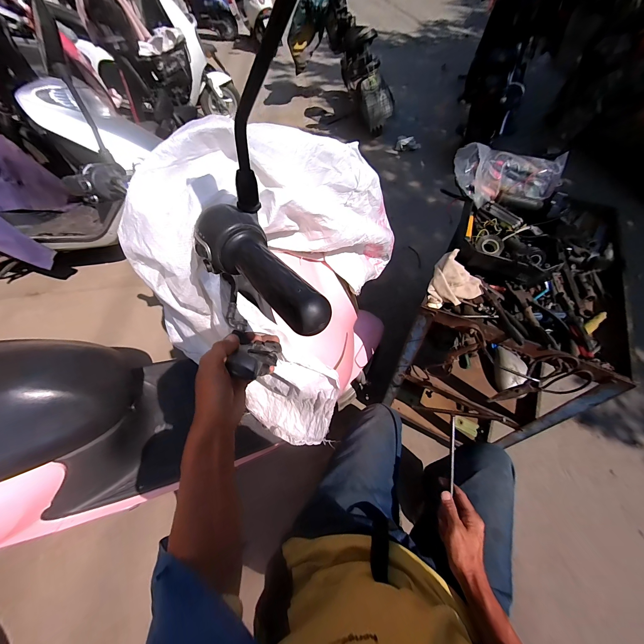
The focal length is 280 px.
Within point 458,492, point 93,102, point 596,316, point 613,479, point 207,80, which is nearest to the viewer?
point 458,492

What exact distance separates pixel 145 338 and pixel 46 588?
88.9 cm

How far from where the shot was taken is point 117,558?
0.94m

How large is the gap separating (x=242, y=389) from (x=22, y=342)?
0.54 meters

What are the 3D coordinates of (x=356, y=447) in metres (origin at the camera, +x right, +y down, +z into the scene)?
(0.081, 0.297, 0.652)

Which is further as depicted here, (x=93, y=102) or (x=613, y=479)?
(x=93, y=102)

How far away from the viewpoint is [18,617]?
31.88 inches

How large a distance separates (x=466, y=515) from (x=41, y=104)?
1.82 meters

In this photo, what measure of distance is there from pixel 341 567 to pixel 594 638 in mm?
913

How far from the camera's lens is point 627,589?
82.9 centimetres

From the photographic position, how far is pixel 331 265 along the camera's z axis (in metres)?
0.55

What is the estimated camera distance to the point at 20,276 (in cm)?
152.4

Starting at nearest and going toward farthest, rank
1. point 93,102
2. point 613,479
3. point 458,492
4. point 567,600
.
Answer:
1. point 458,492
2. point 567,600
3. point 613,479
4. point 93,102

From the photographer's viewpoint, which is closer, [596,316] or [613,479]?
[596,316]

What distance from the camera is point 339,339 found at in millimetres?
586

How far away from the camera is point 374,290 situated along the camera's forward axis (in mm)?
1516

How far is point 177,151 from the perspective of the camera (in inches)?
13.08

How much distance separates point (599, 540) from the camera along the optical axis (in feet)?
3.00

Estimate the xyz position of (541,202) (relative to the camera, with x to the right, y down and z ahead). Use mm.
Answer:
(527, -288, 662)

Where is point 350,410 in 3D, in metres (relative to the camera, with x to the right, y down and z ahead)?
(0.121, 0.373, 1.163)

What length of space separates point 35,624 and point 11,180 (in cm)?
166.8

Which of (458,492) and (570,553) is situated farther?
(570,553)

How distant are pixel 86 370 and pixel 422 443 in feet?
3.52
